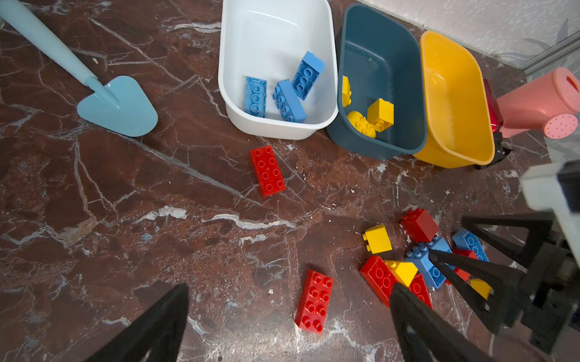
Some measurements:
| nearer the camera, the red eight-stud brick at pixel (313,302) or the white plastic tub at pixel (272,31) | red eight-stud brick |
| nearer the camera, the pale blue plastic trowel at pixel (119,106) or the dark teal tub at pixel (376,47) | pale blue plastic trowel |
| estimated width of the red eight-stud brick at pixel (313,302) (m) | 0.04 |
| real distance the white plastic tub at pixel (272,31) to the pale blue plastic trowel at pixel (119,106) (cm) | 27 |
